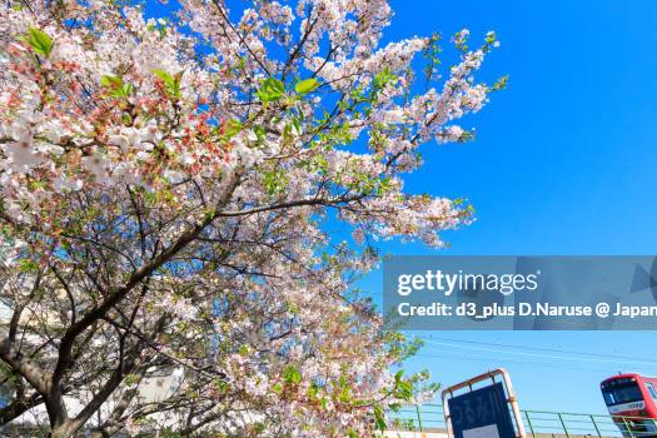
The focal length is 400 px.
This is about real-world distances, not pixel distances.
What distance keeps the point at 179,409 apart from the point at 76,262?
3.80 m

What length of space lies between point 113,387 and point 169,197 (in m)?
3.71

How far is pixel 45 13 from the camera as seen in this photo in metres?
4.88

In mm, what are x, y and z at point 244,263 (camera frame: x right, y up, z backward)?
(-1370, -719, -6544)

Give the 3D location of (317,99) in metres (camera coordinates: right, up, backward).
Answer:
(-0.18, 1.83, -6.12)

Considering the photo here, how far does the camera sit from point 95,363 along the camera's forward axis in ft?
23.0

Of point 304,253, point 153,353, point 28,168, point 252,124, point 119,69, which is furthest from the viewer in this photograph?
point 304,253

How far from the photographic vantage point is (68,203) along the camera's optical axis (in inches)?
181

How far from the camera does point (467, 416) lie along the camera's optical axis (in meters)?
6.83

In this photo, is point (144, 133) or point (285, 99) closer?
point (144, 133)

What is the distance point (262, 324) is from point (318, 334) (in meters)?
0.90

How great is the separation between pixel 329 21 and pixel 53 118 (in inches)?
168

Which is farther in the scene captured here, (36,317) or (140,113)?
(36,317)

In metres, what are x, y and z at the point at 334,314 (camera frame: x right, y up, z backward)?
(0.10, -1.60, -6.81)

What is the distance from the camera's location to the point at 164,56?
9.03ft

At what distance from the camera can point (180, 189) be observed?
4.92m

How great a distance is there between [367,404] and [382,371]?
4.11 feet

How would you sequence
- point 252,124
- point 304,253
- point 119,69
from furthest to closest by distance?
point 304,253, point 119,69, point 252,124

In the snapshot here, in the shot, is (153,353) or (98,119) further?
(153,353)

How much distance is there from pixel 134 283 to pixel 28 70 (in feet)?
8.98

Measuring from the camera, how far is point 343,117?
438 centimetres

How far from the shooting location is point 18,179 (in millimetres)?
2298

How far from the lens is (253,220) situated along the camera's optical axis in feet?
21.4
